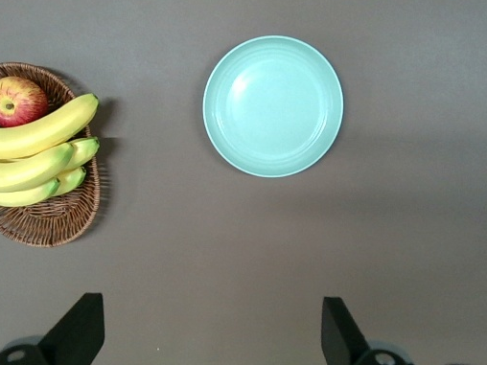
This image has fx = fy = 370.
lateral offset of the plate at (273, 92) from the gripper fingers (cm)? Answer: Looks like 6.3 cm right.
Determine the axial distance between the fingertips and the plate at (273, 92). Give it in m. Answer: Estimated 0.393 m.
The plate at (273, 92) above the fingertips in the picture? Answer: Yes.
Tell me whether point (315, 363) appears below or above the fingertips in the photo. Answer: Point (315, 363) appears below the fingertips in the photo.
